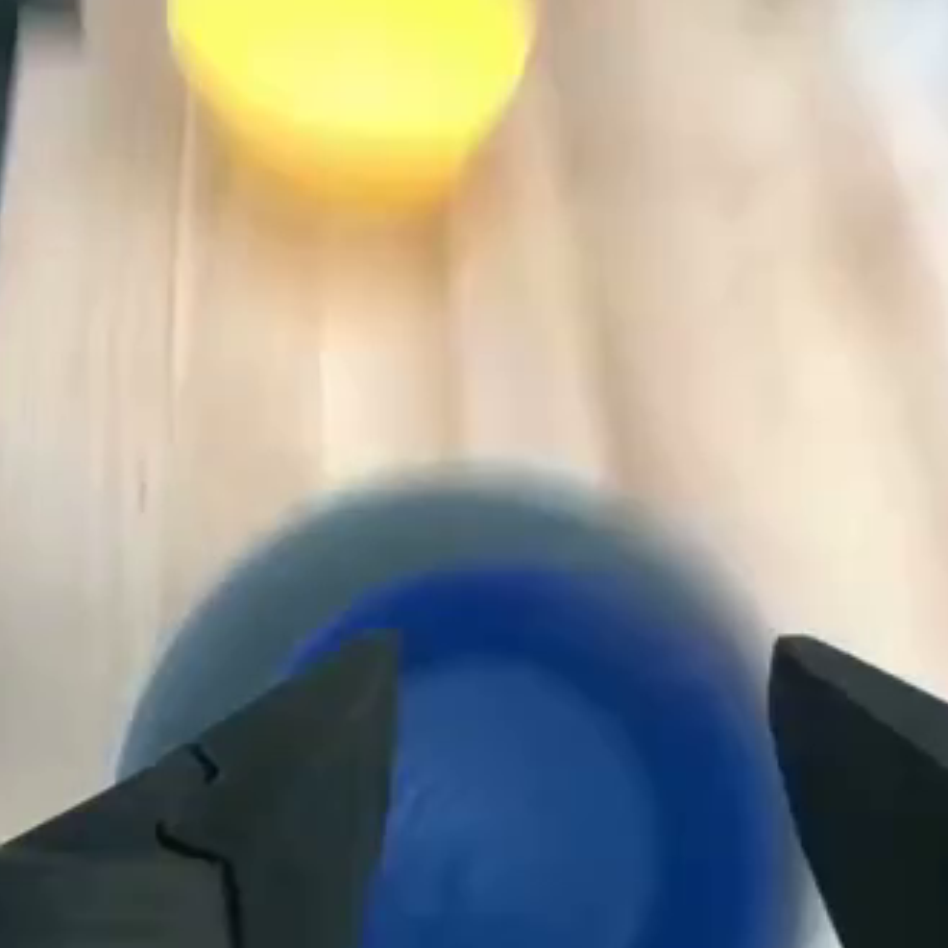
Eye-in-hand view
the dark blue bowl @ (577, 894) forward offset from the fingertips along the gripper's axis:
87mm
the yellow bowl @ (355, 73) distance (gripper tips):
280mm
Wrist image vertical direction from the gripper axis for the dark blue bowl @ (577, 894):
Down
